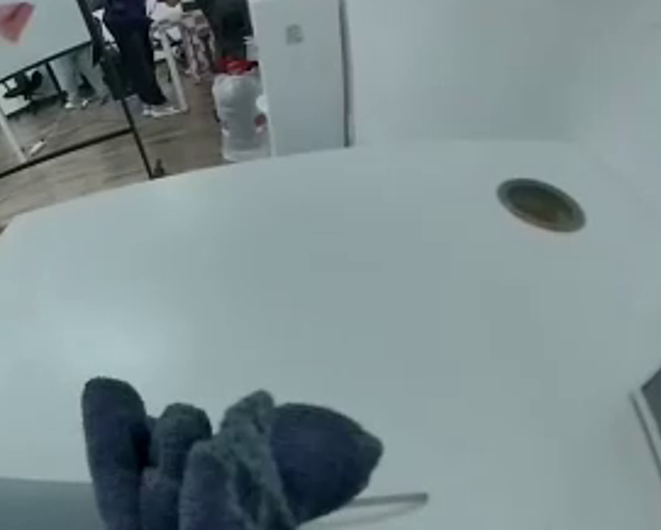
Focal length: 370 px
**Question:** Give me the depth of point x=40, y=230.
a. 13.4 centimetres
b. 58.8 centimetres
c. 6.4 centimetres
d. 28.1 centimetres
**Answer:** d.

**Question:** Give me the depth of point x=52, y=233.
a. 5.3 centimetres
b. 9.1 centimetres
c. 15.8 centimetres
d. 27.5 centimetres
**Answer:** d.

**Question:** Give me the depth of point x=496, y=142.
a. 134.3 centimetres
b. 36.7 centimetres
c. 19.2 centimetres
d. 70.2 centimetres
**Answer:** b.

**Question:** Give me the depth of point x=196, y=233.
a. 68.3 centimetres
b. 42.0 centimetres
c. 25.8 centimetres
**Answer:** c.

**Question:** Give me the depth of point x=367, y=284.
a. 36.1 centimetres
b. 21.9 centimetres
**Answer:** b.

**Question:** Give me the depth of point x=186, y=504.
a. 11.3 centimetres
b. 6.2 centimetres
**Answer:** b.

